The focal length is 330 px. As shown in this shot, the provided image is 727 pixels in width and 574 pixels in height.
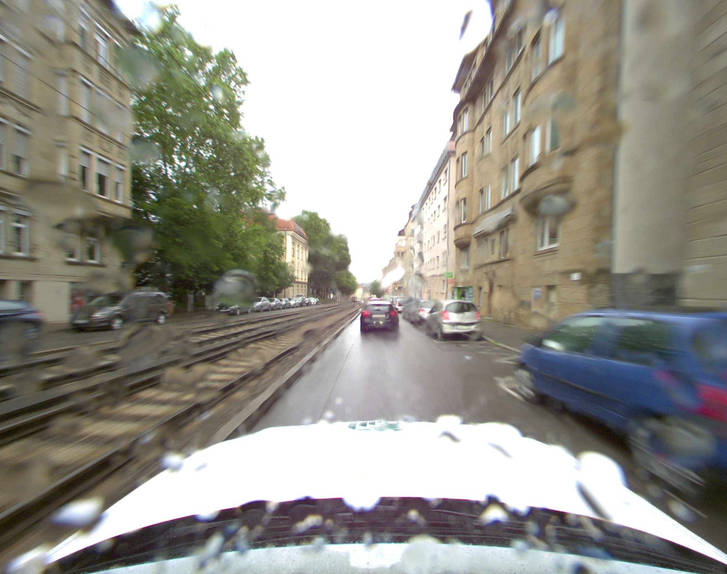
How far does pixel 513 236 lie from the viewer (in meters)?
16.2

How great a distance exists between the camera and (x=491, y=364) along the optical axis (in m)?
7.41

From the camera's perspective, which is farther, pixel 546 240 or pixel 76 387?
pixel 546 240

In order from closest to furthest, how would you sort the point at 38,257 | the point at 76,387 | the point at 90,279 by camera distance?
1. the point at 76,387
2. the point at 38,257
3. the point at 90,279

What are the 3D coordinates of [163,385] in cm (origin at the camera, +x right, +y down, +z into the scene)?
(-355, 173, 589)

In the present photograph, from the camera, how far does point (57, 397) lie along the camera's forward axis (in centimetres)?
466

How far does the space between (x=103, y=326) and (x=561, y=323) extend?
1714 centimetres

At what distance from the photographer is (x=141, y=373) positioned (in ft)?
20.7

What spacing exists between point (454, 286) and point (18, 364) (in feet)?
82.5

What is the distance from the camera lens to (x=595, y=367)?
338 cm

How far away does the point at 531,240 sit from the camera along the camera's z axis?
14.4m

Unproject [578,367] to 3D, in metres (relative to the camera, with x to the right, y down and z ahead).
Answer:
(2.40, 0.89, 3.60)

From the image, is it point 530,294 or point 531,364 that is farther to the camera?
point 530,294

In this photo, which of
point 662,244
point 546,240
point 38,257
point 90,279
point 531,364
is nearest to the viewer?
point 531,364

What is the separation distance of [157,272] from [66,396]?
24.4 meters

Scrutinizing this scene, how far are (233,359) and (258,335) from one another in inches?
173

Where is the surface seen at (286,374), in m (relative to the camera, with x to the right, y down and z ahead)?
(-1.46, 1.65, 6.26)

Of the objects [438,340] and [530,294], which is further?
[530,294]

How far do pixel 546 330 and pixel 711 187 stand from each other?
218 inches

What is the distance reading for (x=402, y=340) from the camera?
11662mm

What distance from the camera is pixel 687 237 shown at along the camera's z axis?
703 cm

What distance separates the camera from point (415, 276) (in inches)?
2206

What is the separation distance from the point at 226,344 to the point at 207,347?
0.75 m
